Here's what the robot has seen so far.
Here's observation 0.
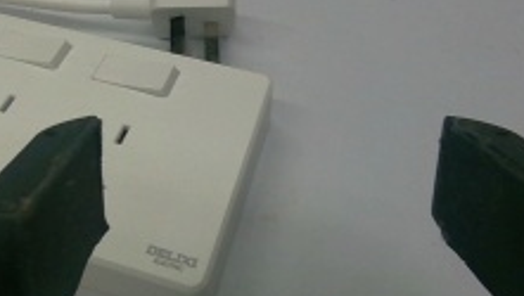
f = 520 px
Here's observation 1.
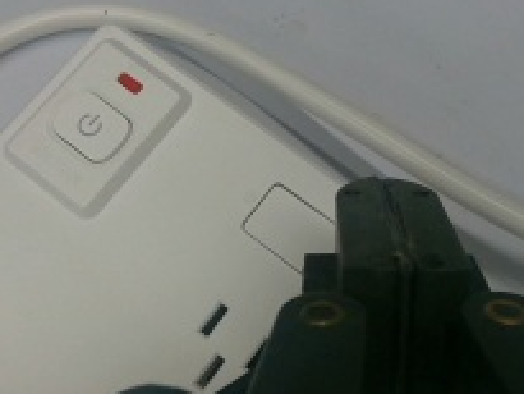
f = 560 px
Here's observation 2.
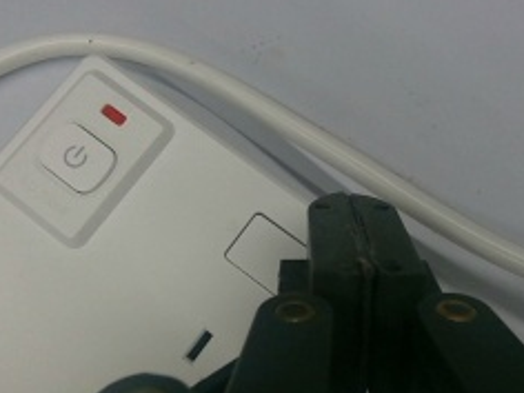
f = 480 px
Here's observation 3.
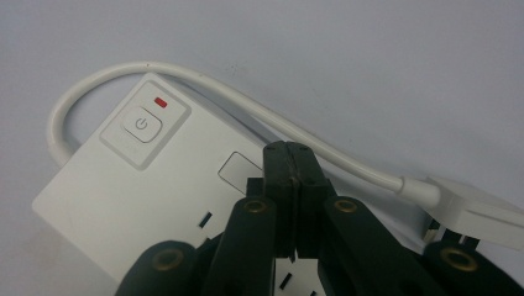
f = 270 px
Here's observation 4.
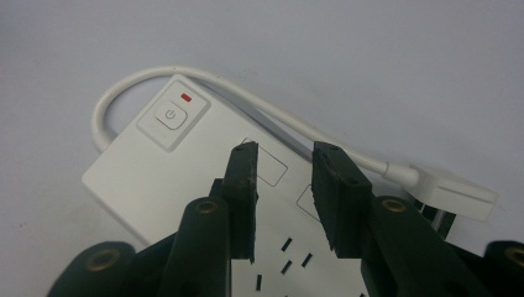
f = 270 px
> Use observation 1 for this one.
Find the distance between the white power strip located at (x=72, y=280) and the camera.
5 in
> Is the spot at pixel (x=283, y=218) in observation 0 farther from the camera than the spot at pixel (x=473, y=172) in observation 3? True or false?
True
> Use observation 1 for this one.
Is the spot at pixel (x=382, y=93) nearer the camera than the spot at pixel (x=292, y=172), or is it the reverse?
The spot at pixel (x=292, y=172)
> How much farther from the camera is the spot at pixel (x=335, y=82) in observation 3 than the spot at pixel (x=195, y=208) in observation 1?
1 in
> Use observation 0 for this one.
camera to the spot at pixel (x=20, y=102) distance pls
7 in
